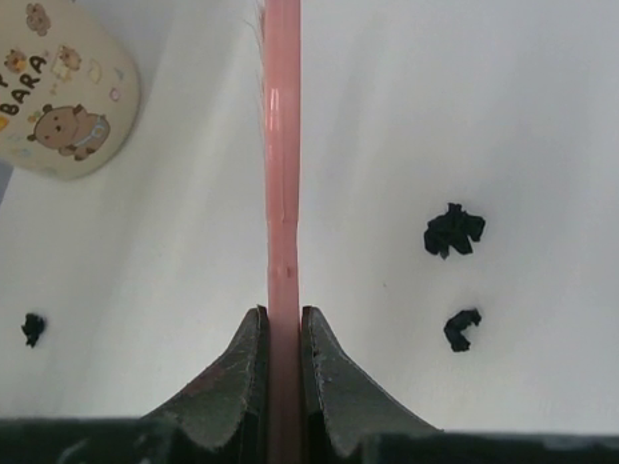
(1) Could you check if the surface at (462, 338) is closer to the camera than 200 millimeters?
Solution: no
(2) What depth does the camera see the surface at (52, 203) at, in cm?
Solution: 72.0 centimeters
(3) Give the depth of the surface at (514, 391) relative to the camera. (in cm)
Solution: 42.7 centimeters
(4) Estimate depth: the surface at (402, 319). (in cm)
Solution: 48.1 centimeters
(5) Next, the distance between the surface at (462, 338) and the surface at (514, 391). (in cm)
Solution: 5.9 centimeters
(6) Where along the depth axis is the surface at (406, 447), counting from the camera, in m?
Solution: 0.034 meters
